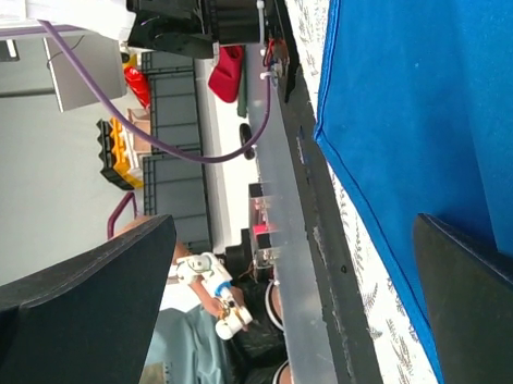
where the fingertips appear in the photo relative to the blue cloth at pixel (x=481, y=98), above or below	below
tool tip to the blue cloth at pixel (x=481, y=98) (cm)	7.3
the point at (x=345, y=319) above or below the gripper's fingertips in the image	below
